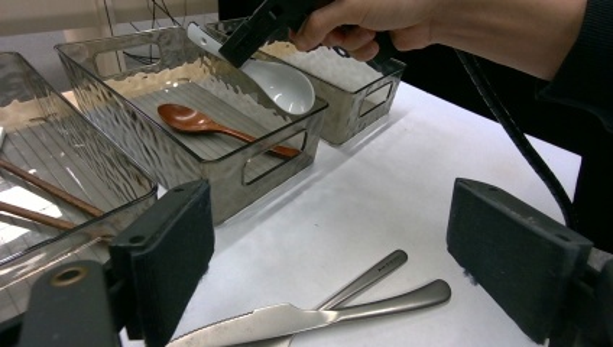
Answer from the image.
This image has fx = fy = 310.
(1) Of the surface at 350,142 and the surface at 349,41, which sits deeper in the scene?
Solution: surface at 350,142
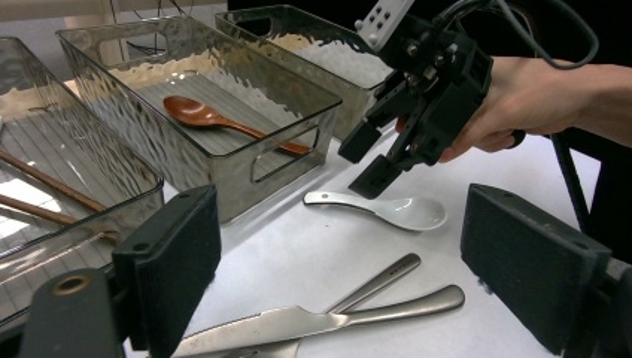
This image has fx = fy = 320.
(2) Of the surface at 291,100 and the surface at 38,257, which sits deeper in the scene?
Solution: surface at 291,100
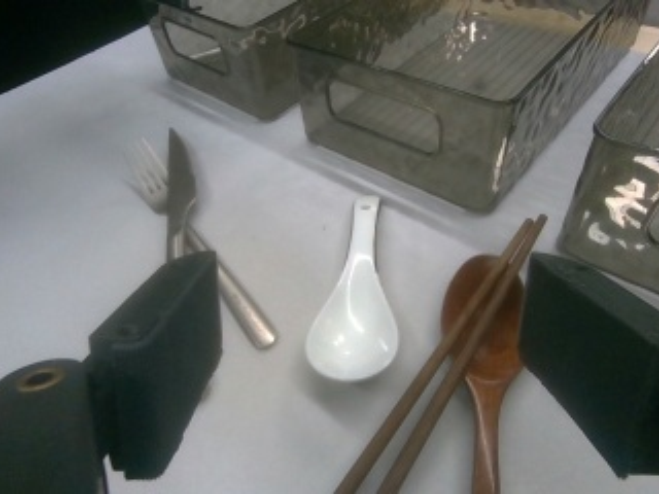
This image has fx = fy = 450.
(3) Of the surface at 198,379 and the surface at 301,470, which sits deeper in the scene?
Solution: surface at 301,470
